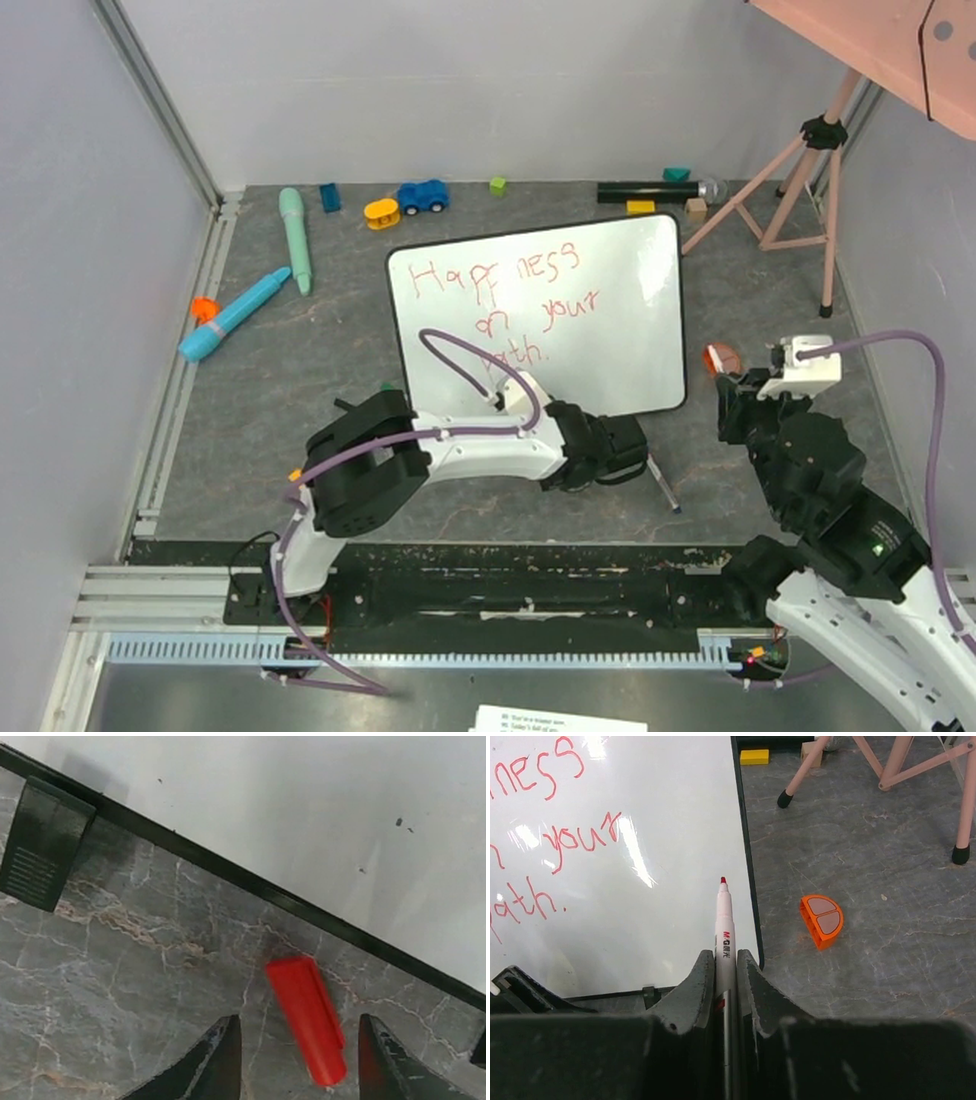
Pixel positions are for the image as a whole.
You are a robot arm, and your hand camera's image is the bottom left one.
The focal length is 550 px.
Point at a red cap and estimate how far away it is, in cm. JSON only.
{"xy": [308, 1019], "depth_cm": 15.9}
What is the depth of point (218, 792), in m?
0.11
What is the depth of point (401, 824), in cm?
11.3
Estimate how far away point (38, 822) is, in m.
0.11
